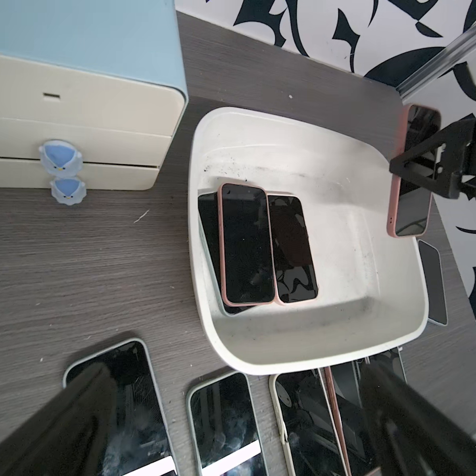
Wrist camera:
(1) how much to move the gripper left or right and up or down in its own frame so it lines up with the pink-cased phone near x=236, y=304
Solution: 0.7 cm to the right, 12.9 cm down
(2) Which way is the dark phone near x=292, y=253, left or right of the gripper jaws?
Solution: right
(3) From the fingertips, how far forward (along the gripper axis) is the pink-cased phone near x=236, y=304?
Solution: approximately 18.2 cm
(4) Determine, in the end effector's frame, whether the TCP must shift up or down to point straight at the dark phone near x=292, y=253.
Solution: down
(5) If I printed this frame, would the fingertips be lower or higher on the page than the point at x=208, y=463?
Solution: higher
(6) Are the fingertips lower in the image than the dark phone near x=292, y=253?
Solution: yes
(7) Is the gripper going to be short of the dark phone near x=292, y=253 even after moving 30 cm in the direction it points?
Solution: no
